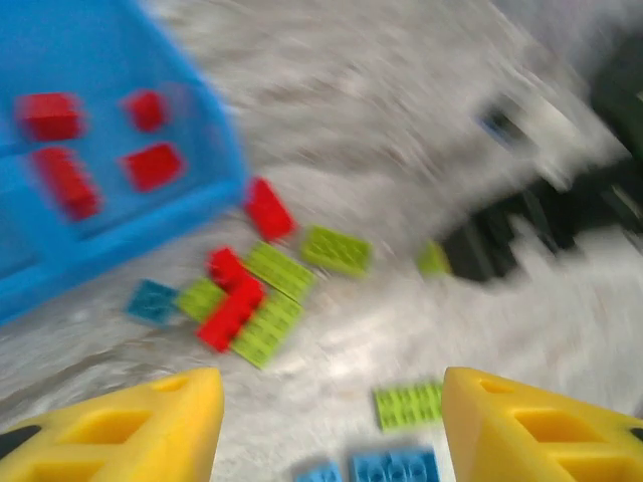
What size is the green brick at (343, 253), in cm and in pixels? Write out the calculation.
Physical size ≈ 6.5 cm
Edge pixels: (304, 241), (370, 262)
Apparent size = √((370 - 304)² + (262 - 241)²) = 69 px
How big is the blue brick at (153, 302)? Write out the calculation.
Physical size ≈ 3.4 cm
Edge pixels: (134, 294), (172, 310)
Apparent size = √((172 - 134)² + (310 - 294)²) = 41 px
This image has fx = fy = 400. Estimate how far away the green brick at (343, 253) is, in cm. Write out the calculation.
Distance = focal length · physical size / apparent size = 400 · 6.5 / 69 = 37.7 cm
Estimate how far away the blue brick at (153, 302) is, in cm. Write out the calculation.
Distance = focal length · physical size / apparent size = 400 · 3.4 / 41 = 33.2 cm
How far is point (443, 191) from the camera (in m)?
0.453
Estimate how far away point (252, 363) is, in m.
0.322
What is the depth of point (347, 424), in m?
0.320
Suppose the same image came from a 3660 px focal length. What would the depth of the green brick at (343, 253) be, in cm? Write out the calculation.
Distance = focal length · physical size / apparent size = 3660 · 6.5 / 69 = 344.8 cm
